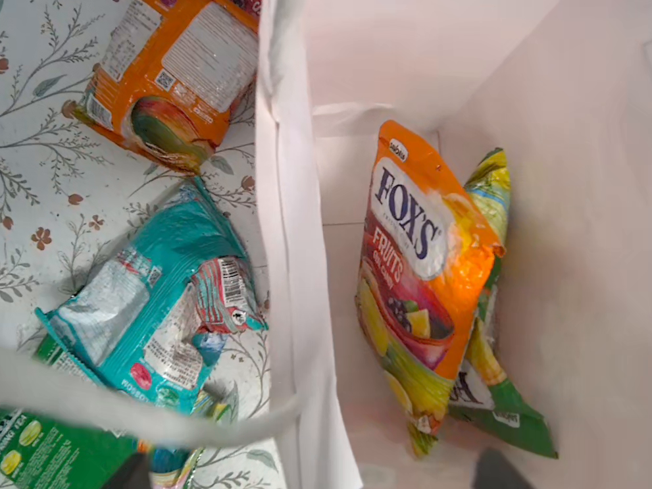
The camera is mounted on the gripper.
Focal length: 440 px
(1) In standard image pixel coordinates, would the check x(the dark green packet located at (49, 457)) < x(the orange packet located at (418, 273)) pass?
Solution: yes
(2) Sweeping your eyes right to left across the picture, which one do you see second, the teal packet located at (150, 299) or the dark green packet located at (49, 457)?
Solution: the dark green packet
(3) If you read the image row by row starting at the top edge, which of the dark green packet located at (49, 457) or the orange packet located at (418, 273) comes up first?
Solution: the orange packet
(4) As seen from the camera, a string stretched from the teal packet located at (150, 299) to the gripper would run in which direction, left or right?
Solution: right
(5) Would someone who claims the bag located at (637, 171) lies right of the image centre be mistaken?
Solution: no
